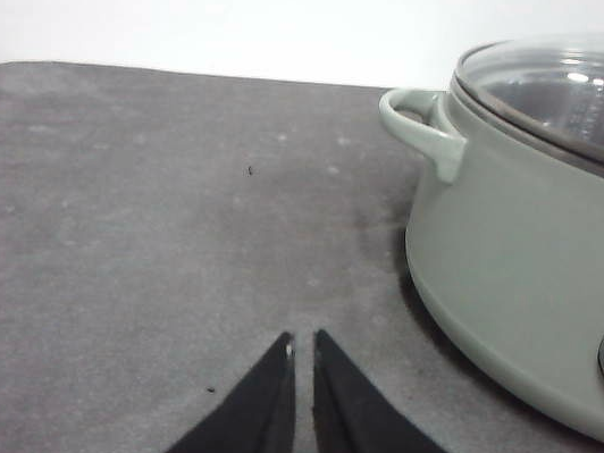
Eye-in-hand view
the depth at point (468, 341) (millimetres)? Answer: 265 millimetres
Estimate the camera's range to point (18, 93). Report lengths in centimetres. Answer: 59.2 centimetres
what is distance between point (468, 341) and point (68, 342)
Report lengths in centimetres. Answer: 21.1 centimetres
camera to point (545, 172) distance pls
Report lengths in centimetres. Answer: 20.7 centimetres
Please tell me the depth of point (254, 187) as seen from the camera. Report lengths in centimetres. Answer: 44.7 centimetres
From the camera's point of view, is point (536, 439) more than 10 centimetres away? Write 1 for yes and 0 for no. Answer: 1
